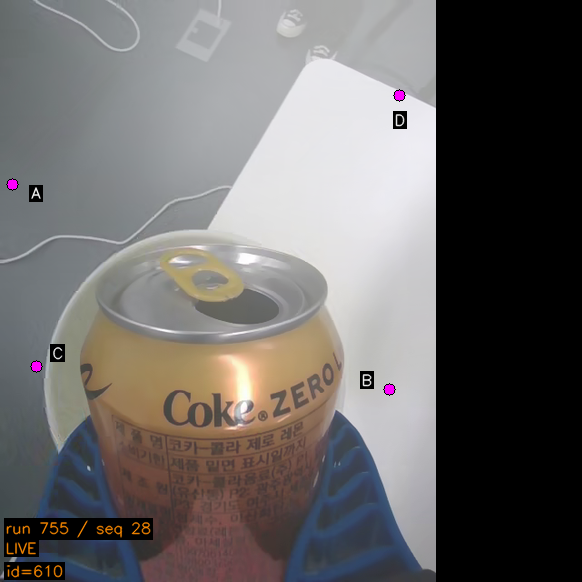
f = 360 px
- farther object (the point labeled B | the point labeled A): the point labeled A
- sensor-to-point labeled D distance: 585 mm
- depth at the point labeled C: 1241 mm
